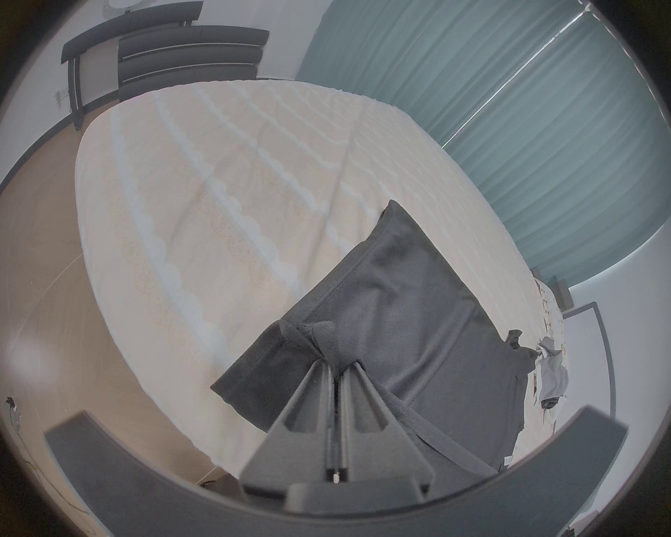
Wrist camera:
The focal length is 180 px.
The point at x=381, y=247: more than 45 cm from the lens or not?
no
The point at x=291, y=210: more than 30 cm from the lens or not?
no
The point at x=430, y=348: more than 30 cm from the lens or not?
no
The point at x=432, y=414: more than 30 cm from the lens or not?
no
